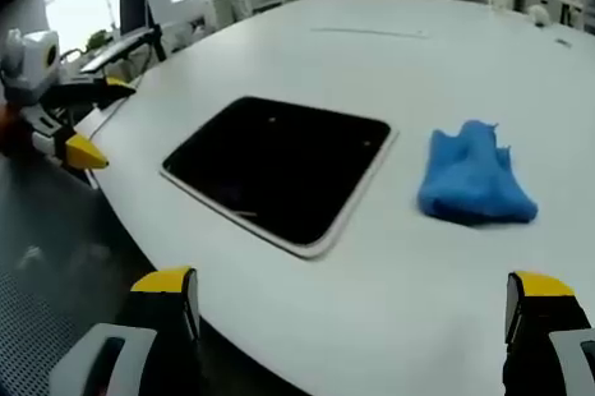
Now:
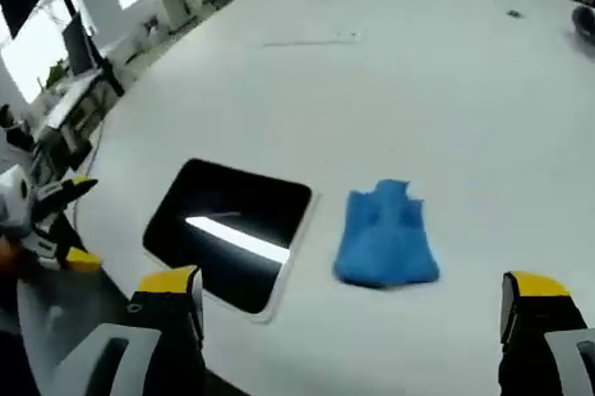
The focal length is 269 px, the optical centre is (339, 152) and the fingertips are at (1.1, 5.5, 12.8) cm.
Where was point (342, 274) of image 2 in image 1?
[430, 199]
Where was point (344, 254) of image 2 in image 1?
[431, 181]
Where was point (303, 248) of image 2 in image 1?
[378, 177]
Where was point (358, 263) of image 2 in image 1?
[450, 188]
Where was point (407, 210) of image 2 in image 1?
[497, 152]
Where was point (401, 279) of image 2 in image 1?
[500, 209]
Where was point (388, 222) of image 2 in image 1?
[481, 154]
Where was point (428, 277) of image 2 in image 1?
[527, 214]
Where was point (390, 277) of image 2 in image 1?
[489, 205]
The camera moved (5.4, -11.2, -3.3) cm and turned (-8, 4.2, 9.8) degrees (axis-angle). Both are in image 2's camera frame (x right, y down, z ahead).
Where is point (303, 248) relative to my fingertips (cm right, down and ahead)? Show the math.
Match in image 1: (378, 177)
Lens distortion: small
Without the rotation = (378, 177) rotated by (8, -4.2, -9.8) degrees = (359, 134)
Parallax in y = 134 - 248 = -114 px
Pixels from centre = 134 - 152 = -18 px
Depth = (focal length * move down - pixels from centre * move ahead) / parallax = (269 * (-11.2) - (-18) * (-3.3)) / (-114) = (-3012.8 - 59.4) / (-114) = -3072.2 / (-114) = 26.9 cm
Right of the camera ~ -3.8 cm
Down from the camera ~ 10.1 cm
From the fingertips = (right, down, depth) - fingertips = (-3.8, 10.1, 26.9) - (1.1, 5.5, 12.8) = (-4.9, 4.6, 14.1) cm
If I closed now, would that point be between the fingertips? no
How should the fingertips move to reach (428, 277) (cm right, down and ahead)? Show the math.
Match in image 1: (527, 214)
Lens distortion: too large to triangulate
Estimated depth ~ 21.3 cm
Right of the camera ~ 7.9 cm
Down from the camera ~ 11.2 cm
From the fingertips = (right, down, depth) - fingertips = (7.9, 11.2, 21.3) - (1.1, 5.5, 12.8) = (6.8, 5.7, 8.5) cm
If I closed now, would that point be between the fingertips? no
